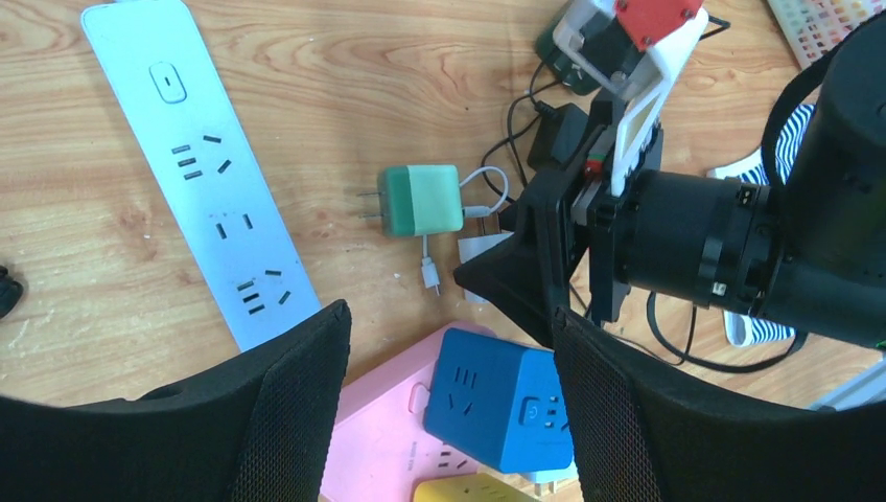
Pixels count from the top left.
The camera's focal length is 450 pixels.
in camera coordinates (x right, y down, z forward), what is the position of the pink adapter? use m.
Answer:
-0.034, 0.106, 0.235
